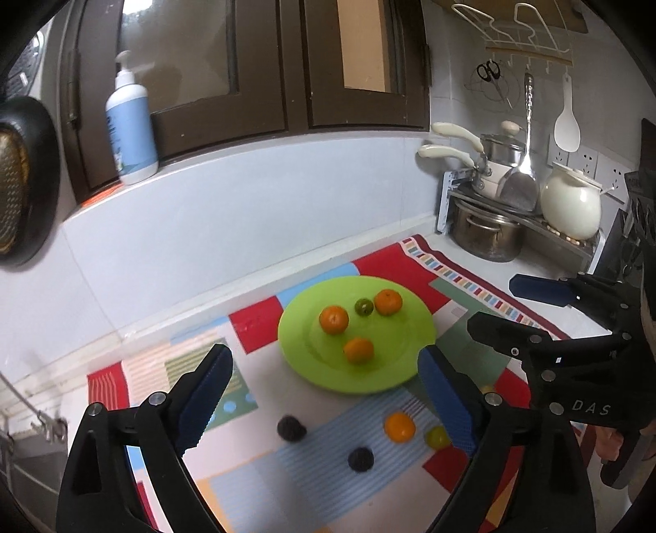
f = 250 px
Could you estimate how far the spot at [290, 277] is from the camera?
~412 millimetres

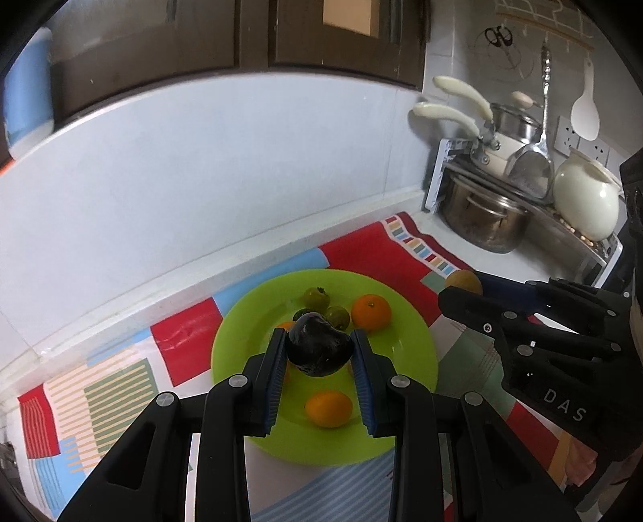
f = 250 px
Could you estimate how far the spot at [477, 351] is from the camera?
~236 millimetres

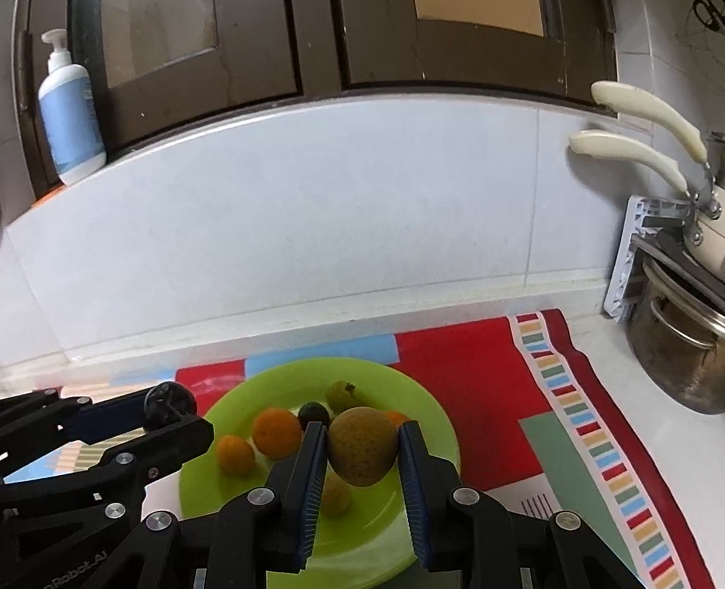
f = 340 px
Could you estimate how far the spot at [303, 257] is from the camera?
~316 millimetres

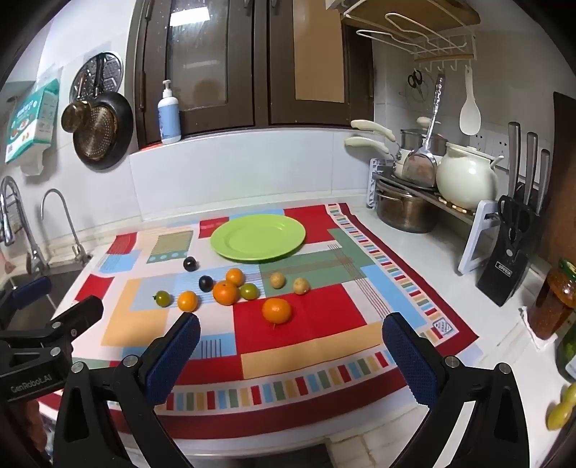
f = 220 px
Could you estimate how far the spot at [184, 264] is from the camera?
~402 millimetres

